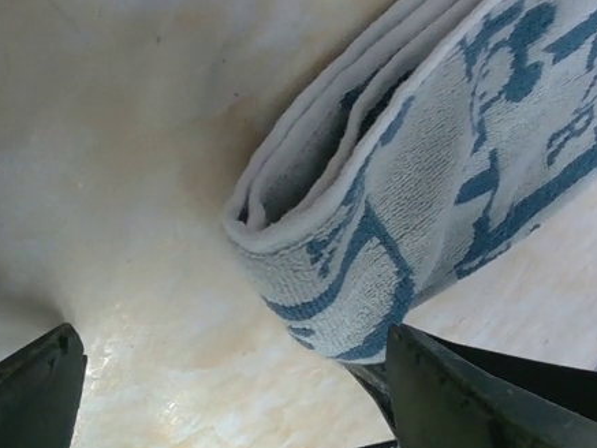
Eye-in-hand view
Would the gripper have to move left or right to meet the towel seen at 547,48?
Right!
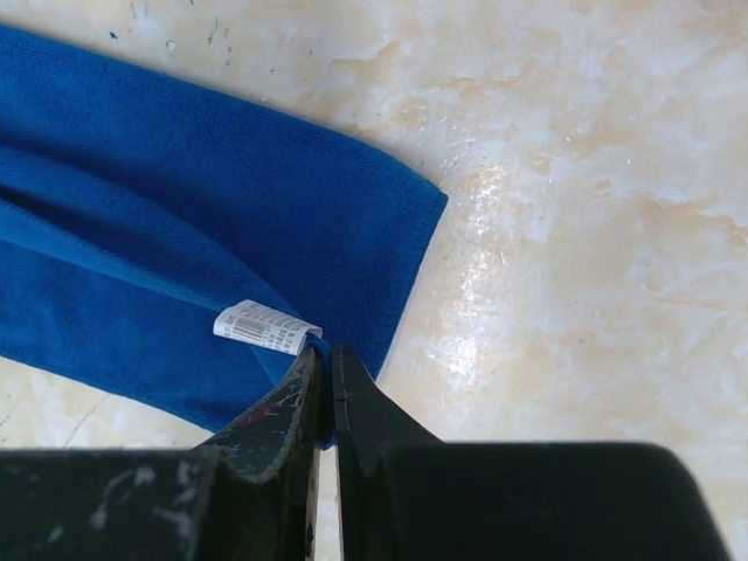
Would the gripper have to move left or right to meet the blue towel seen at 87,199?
Left!
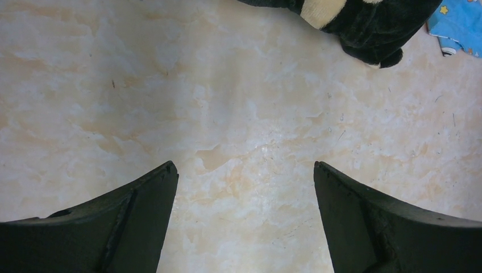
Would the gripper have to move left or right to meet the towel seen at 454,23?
Right!
